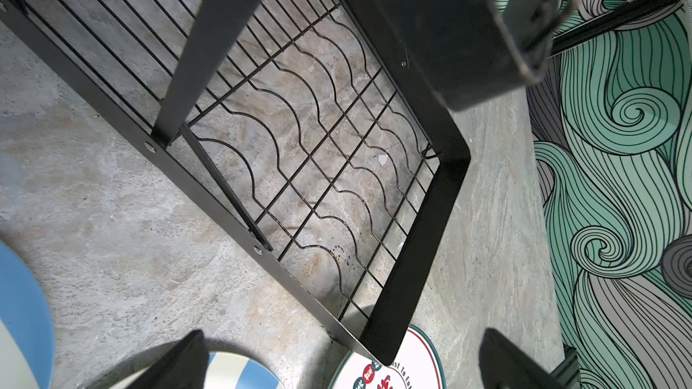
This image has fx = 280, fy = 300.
the plate at (11, 312) left or right of hand: left
the dish rack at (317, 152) distance from fingertips: 0.218 meters
